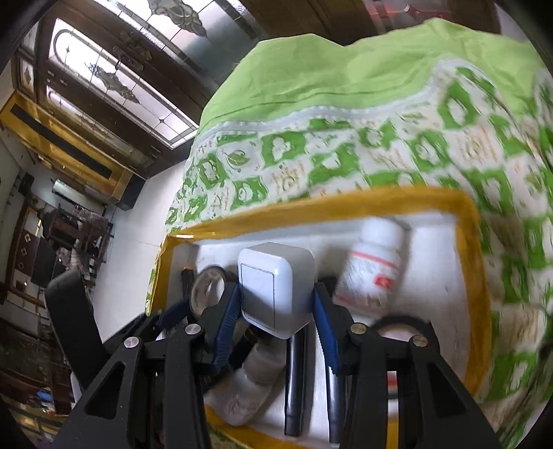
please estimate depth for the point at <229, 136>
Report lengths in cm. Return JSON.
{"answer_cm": 20}
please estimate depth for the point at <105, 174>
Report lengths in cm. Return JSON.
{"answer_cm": 195}
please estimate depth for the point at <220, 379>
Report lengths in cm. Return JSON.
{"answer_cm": 14}
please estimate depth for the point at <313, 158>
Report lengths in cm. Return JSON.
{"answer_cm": 18}
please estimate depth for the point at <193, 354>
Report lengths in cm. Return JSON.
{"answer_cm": 6}
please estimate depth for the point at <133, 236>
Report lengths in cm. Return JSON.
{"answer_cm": 183}
